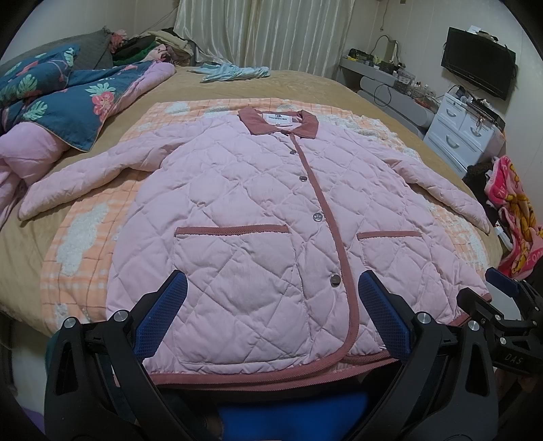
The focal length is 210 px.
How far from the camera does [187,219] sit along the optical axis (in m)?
0.241

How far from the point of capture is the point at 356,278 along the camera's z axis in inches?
8.39

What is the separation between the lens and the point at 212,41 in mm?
1819

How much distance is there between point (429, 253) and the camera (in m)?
0.248

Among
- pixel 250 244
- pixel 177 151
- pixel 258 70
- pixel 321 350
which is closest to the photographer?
pixel 321 350

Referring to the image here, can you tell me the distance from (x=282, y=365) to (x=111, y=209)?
347mm

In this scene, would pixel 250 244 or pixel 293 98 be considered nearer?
pixel 250 244

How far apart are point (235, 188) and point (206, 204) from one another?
0.049 meters

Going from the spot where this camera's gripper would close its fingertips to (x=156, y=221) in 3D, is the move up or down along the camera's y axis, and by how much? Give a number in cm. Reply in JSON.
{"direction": "up", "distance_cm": 2.8}

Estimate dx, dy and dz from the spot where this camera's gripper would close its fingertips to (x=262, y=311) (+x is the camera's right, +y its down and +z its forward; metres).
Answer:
(-0.008, 0.054, 0.049)

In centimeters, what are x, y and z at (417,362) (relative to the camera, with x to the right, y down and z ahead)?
(4.7, 4.7, 4.1)

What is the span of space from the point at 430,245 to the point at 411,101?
1764 mm

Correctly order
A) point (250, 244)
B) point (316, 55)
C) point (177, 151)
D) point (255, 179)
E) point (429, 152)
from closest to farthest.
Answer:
point (250, 244)
point (255, 179)
point (177, 151)
point (429, 152)
point (316, 55)

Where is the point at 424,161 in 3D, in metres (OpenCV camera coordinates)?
(0.555, -0.197, 0.587)

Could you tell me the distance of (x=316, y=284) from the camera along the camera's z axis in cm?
20.4

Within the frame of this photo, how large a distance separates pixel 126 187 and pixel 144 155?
72mm

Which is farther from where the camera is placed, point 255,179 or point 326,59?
point 326,59

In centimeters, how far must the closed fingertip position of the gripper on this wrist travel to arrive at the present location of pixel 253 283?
7.5

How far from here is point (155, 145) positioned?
357 mm

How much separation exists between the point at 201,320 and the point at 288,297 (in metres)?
0.085

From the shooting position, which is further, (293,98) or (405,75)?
(405,75)

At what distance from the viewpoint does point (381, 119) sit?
846 millimetres

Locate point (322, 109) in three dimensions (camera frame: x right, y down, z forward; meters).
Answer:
(0.196, -0.411, 0.713)

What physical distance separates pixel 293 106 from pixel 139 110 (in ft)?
2.002

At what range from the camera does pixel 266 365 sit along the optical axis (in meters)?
0.159

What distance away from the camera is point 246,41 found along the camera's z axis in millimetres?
1907

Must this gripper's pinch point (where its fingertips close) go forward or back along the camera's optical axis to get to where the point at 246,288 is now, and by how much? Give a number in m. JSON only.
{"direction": "forward", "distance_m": 0.062}
